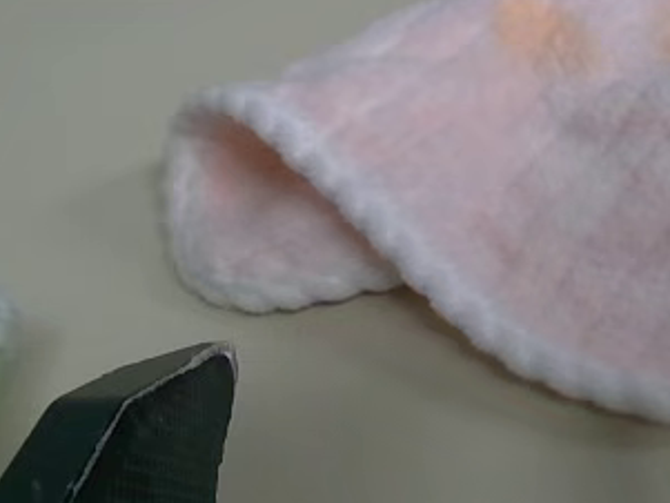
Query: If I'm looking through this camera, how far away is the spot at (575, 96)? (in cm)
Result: around 21.1 centimeters
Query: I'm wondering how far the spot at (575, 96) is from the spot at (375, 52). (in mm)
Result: around 52 millimeters
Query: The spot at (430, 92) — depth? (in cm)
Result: around 21.2 centimeters
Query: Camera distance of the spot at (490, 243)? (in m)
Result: around 0.186 meters
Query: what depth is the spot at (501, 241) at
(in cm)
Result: around 18.7 centimeters
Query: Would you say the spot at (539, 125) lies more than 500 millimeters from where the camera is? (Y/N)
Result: N
